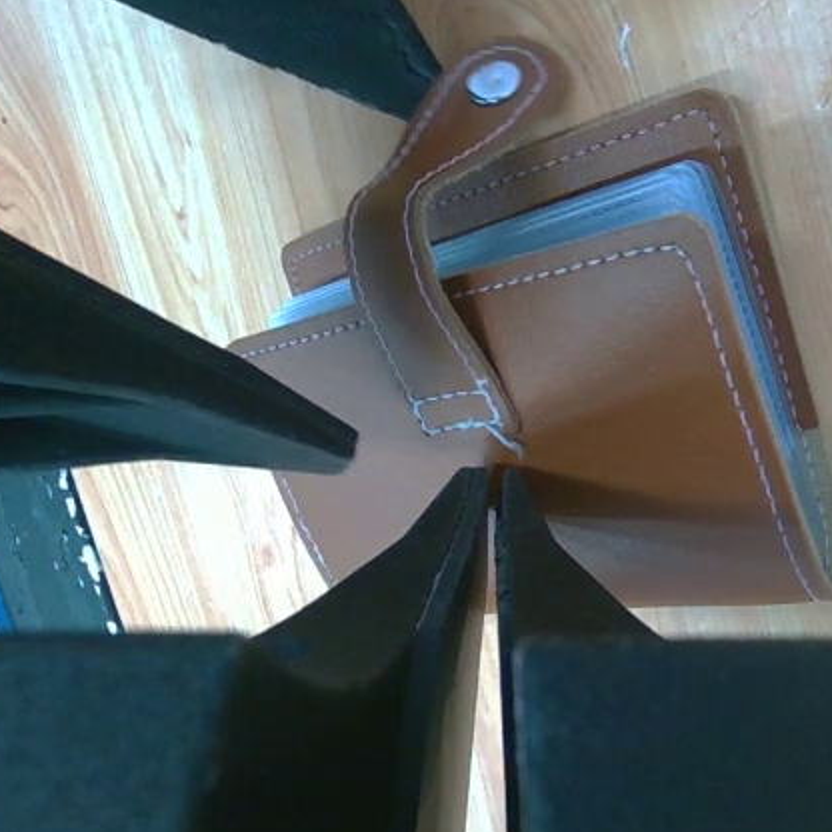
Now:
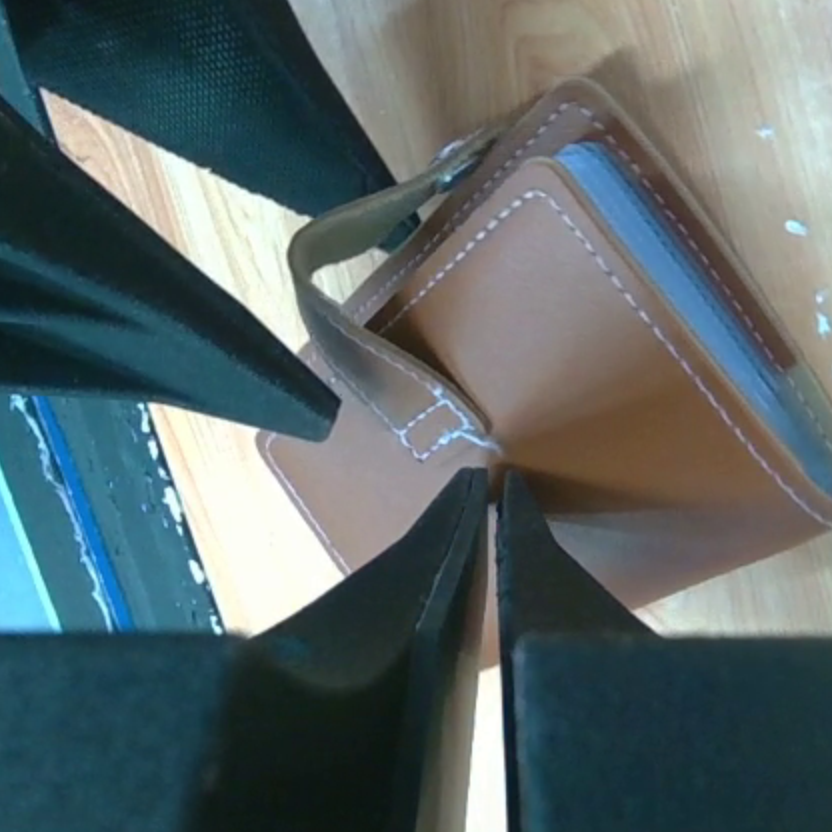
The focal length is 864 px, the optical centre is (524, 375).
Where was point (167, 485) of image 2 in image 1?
[85, 543]
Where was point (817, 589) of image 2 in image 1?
hidden
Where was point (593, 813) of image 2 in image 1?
on the gripper
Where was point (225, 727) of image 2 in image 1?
on the gripper
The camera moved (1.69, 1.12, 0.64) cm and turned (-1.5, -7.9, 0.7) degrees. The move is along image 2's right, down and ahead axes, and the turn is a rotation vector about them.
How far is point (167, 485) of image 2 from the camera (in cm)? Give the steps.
In image 1: (85, 543)
Lens distortion: small
Corrected for the turn = (85, 543) rotated by (1.5, 7.9, -0.7) degrees = (229, 515)
Disparity in x = 229 - 167 = 62 px
Pixels from centre = 229 - 524 = -295 px
Depth = (focal length * move right - pixels from centre * move ahead) / disparity = (864 * 1.69 - (-295) * 0.64) / 62 = (1460.16 - (-188.8)) / 62 = 1648.96 / 62 = 26.6 cm
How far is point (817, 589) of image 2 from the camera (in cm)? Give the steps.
In image 1: hidden, so can't triangulate
Estimated depth ~ 14.6 cm
